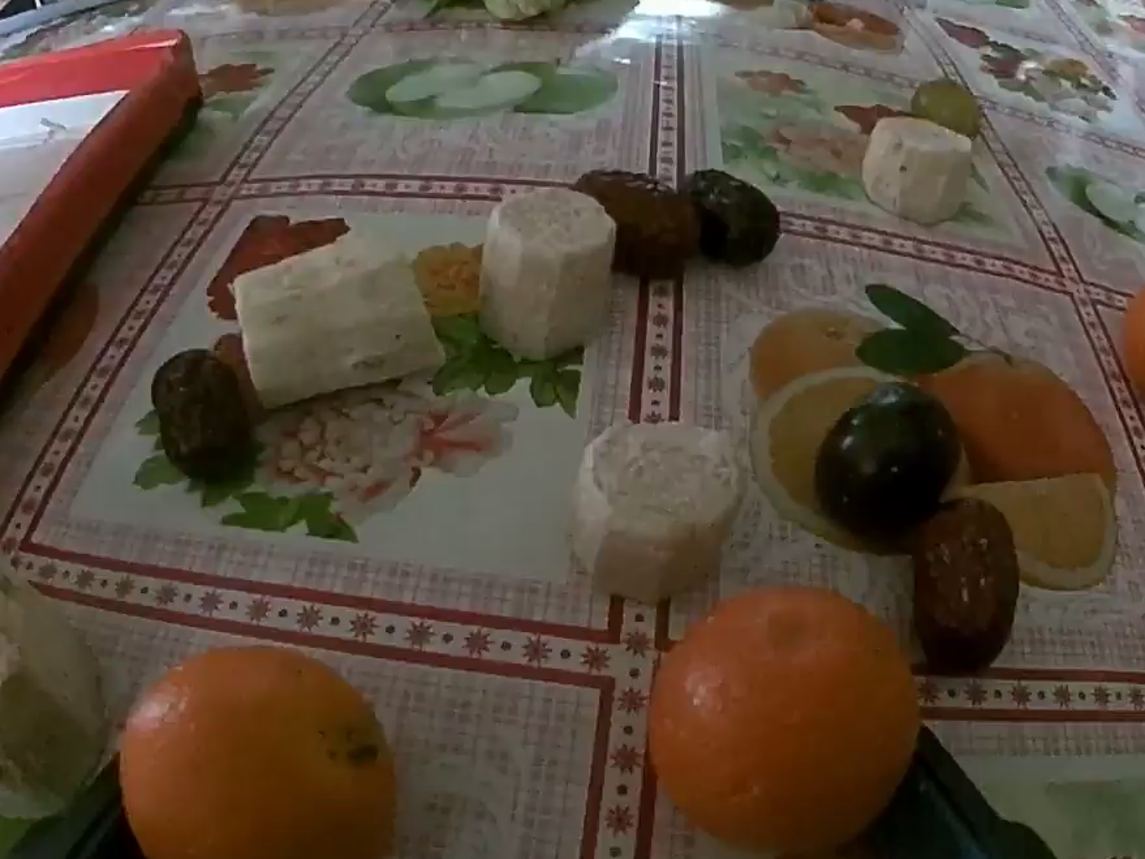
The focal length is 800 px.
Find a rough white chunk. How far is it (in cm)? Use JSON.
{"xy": [654, 502], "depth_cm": 11.1}
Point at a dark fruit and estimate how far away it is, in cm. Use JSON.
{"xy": [885, 460], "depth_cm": 12.3}
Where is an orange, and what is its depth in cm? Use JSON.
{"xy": [255, 767], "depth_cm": 8.0}
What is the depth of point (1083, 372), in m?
0.16
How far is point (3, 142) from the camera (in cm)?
22.9
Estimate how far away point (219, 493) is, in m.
0.14
